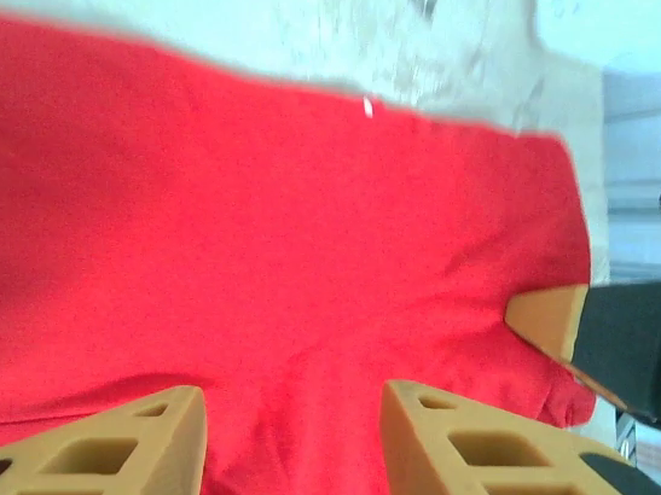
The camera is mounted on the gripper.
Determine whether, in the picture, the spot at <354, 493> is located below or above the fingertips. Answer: below
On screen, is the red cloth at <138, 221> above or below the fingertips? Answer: above
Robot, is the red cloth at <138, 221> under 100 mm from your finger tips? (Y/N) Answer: Y
